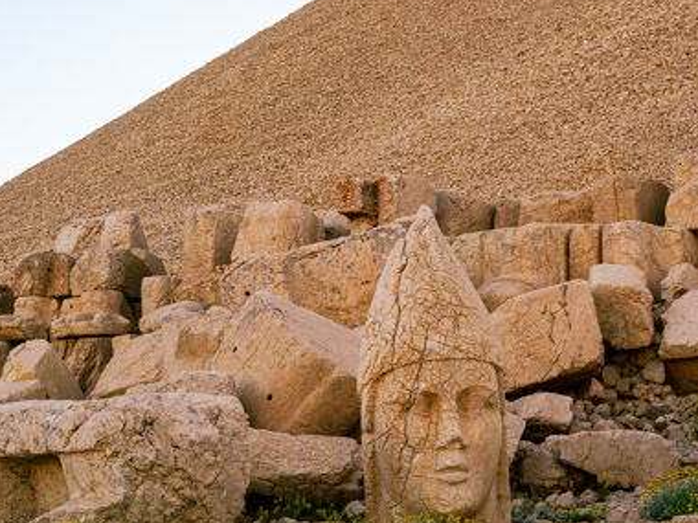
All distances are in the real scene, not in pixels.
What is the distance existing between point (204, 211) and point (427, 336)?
10188 millimetres

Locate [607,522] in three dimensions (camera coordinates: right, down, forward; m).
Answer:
(1.84, 1.86, 9.36)

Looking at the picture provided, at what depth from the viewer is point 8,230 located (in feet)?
145

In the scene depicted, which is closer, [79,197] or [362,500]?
[362,500]

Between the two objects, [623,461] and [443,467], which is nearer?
[443,467]

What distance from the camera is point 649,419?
12.3 m

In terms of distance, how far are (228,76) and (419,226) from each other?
46441 mm

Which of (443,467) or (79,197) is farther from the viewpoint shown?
(79,197)

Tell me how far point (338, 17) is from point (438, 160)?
23386 millimetres

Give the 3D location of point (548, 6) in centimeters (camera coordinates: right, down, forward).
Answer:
(765, -982, 5083)

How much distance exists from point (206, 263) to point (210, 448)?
10315mm

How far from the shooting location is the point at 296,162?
43.4m

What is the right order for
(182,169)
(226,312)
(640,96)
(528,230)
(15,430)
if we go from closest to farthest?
(15,430) → (226,312) → (528,230) → (640,96) → (182,169)

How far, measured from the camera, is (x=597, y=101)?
119 feet

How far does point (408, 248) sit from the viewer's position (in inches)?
355

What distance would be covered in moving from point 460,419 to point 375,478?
0.71 metres

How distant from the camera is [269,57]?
55.6 metres

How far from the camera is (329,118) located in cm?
4749

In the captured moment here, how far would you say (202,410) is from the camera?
8165 millimetres

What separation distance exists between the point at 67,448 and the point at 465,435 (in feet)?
8.27

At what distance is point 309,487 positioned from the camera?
996cm

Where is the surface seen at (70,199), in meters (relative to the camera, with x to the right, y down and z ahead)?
(-9.17, -2.07, 46.14)

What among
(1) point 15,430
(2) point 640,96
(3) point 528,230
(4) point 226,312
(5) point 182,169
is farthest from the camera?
(5) point 182,169
